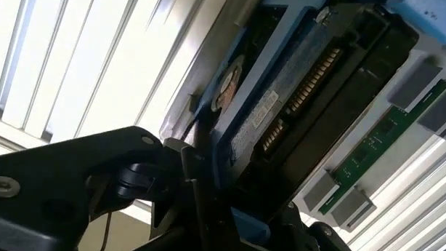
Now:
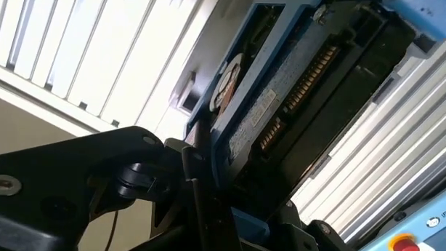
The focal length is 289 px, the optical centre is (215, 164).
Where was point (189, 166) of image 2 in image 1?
on the gripper
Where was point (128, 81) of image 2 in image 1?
[105, 106]
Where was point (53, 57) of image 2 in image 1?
[0, 76]
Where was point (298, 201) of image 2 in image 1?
hidden
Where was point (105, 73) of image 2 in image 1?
[73, 97]
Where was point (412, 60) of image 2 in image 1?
out of view
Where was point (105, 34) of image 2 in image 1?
[69, 44]
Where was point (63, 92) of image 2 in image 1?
[18, 121]
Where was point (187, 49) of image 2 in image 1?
[184, 65]
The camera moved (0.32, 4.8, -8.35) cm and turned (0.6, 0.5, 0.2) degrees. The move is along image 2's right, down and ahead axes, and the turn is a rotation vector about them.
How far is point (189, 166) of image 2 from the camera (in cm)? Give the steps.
Match in image 1: it moves with the camera, so can't triangulate
Depth by eye ≈ 11.4 cm
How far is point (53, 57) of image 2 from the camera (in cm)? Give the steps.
Match in image 1: (0, 76)
Lens distortion: small
Without the rotation = (0, 76) rotated by (-0.6, -0.5, -0.2) degrees = (-4, 79)
Shift in x = -4 − 53 = -57 px
Pixels from centre = -4 − 215 = -219 px
Depth = (focal length × move right − pixels from centre × move ahead) ÷ shift = (289 × 0.32 − (-219) × (-8.35)) ÷ (-57) = (92.48 − 1828.65) ÷ (-57) = -1736.17 ÷ (-57) = 30.5 cm
